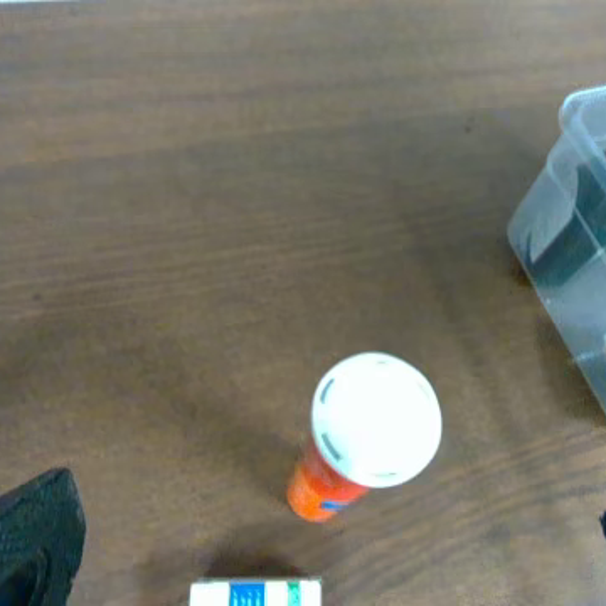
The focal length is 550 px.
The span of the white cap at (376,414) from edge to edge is 3 centimeters.
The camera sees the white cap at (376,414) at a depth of 14 centimeters.
